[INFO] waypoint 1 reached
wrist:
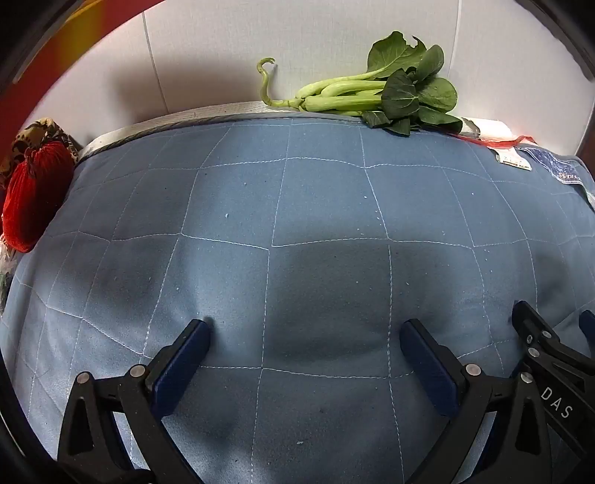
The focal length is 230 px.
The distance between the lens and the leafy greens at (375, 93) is 181 mm.
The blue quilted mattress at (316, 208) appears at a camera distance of 134 mm.
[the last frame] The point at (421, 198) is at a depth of 136 mm.
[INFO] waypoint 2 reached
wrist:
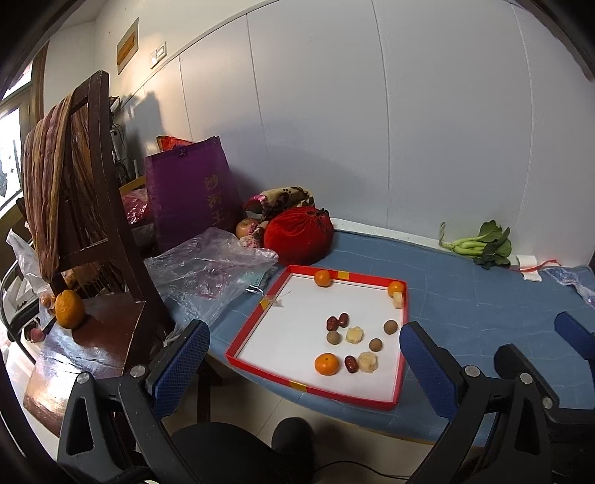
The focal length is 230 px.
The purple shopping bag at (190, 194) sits 499 mm from the camera.
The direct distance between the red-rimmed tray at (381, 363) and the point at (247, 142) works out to 740 mm.
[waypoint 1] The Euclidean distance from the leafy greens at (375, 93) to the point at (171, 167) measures 209 mm.
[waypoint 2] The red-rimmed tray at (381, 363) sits 314 mm from the camera.
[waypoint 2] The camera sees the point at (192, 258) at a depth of 465 mm.
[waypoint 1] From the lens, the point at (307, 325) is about 98 mm away.
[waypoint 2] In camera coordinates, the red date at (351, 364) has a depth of 305 mm.
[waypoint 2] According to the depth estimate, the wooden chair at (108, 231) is 307 mm from the camera.
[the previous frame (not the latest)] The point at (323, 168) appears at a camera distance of 154 mm.
